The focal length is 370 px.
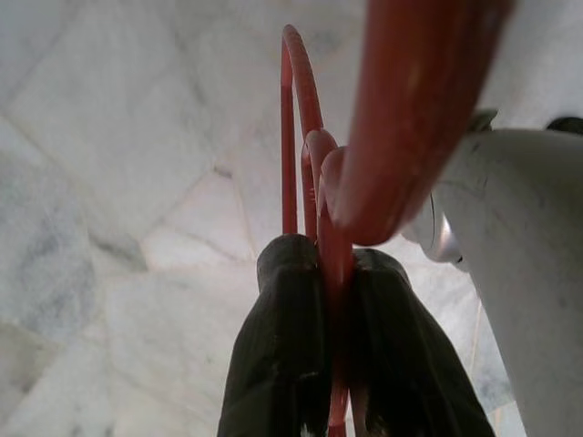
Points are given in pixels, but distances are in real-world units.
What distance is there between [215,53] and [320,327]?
0.598 meters

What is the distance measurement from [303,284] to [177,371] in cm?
78.0

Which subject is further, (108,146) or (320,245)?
(108,146)

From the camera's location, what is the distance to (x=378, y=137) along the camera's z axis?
79 millimetres

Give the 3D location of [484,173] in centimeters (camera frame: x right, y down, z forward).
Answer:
(9.0, -2.0, 17.3)

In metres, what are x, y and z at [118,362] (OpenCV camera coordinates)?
(-0.360, 0.301, 0.756)

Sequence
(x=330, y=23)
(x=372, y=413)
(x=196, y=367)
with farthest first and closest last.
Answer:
(x=196, y=367) → (x=330, y=23) → (x=372, y=413)

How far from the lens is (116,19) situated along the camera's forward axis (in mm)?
583

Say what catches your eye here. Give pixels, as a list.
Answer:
- red hanger [288, 137]

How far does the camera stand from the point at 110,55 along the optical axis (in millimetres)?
596

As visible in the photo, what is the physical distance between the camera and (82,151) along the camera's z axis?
636 mm

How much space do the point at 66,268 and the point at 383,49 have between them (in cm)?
78.7

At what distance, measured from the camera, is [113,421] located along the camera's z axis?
0.805 metres

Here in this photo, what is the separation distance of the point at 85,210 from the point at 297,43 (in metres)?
0.639

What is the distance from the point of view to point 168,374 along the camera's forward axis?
0.752 m

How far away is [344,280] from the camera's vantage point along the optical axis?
0.246 ft

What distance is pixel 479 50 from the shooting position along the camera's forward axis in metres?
0.068

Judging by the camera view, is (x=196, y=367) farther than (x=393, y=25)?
Yes
